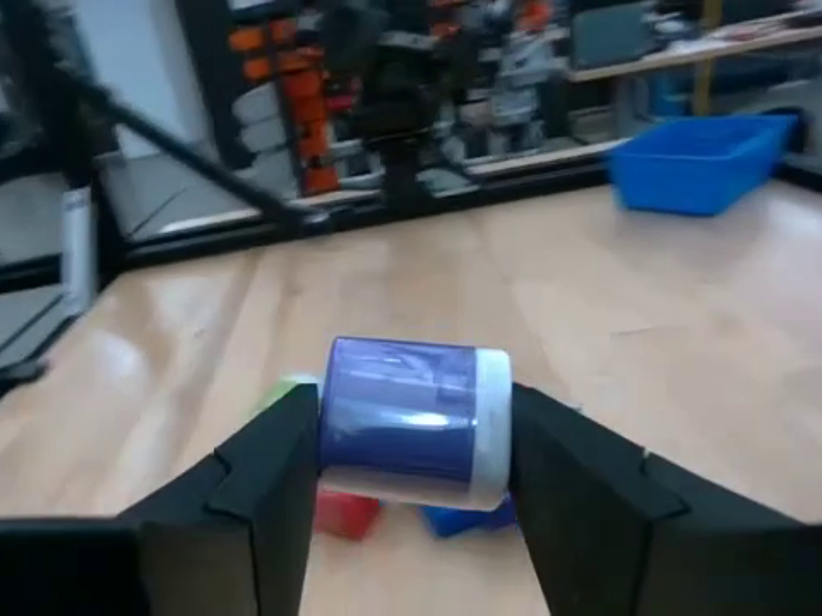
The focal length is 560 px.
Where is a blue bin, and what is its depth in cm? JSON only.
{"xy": [699, 161], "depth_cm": 47.4}
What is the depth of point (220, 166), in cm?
62.9
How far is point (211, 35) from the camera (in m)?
3.44
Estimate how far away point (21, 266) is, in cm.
71.7
